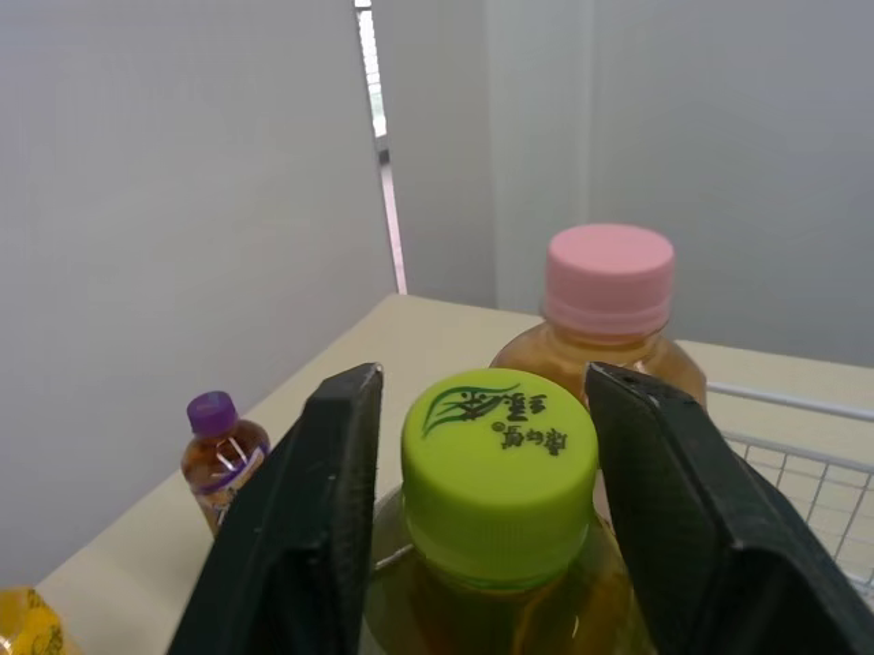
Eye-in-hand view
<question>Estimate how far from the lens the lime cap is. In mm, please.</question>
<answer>76</answer>
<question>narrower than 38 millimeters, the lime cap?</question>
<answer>Yep.</answer>
